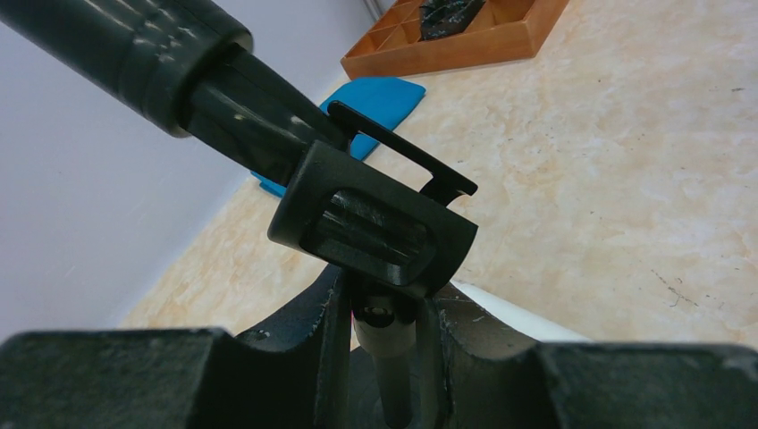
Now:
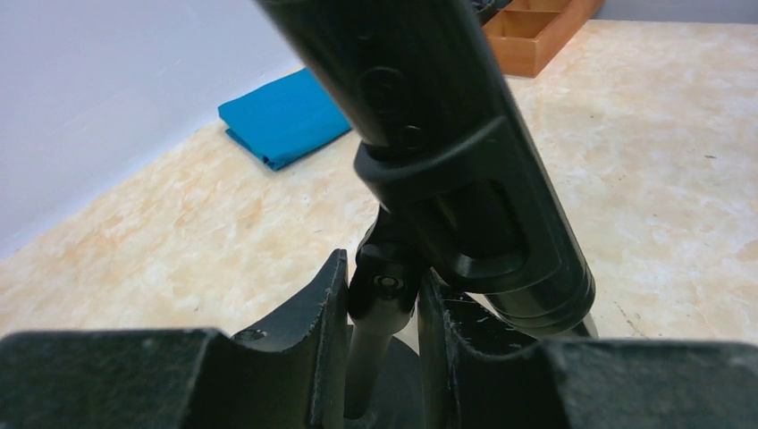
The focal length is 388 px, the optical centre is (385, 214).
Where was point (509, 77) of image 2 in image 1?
[508, 63]
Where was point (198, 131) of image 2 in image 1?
[237, 191]
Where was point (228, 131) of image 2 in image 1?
[261, 185]
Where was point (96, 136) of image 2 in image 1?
[155, 217]
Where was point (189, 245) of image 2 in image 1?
[244, 297]
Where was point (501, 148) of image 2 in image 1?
moved
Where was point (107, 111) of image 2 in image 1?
[159, 193]
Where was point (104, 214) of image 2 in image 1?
[173, 284]
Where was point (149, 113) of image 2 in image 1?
[193, 186]
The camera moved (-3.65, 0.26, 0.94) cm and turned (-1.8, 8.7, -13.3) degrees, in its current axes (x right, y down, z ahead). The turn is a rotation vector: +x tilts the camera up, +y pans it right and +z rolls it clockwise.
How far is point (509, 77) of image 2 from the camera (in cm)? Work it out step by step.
Match in image 1: (508, 63)
Lens distortion: small
Corrected for the turn = (508, 63) rotated by (1.8, -8.7, 13.3) degrees = (479, 80)
Disparity in x = 479 − 509 = -30 px
Pixels from centre = 479 − 385 = 94 px
Depth = (focal length × move right − pixels from centre × move ahead) / disparity = (388 × (-3.65) − 94 × 0.94) / (-30) = (-1416.2 − 88.36) / (-30) = -1504.56 / (-30) = 50.2 cm
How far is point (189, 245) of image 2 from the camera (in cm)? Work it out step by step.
Match in image 1: (244, 297)
Lens distortion: small
Corrected for the turn = (244, 297) rotated by (1.8, -8.7, 13.3) degrees = (159, 246)
Disparity in x = 159 − 189 = -30 px
Pixels from centre = 159 − 385 = -226 px
Depth = (focal length × move right − pixels from centre × move ahead) / disparity = (388 × (-3.65) − (-226) × 0.94) / (-30) = (-1416.2 − (-212.44)) / (-30) = -1203.76 / (-30) = 40.1 cm
